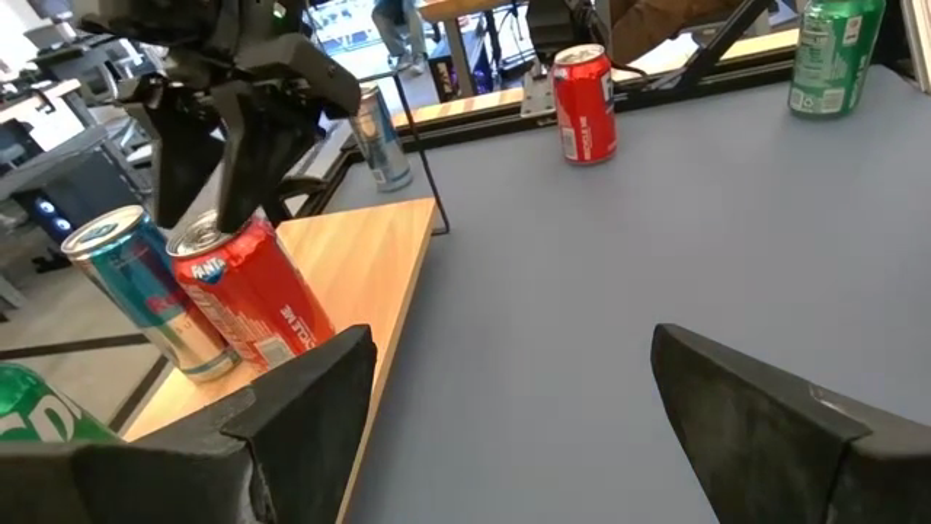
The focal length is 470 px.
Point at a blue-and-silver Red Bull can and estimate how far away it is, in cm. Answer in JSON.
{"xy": [114, 248], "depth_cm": 29.6}
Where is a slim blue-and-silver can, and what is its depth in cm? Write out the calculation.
Location: (373, 128)
Opposite edges: (359, 145), (394, 131)
Size in pixels = sqrt((394 - 359)^2 + (145 - 131)^2) = 38 px
Actual size ≈ 5.0 cm
Depth = focal length * actual size / size in pixels = 470 * 5.0 / 38 = 61.8 cm
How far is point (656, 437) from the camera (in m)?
0.292
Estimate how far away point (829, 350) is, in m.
0.308
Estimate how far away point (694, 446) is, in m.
0.090
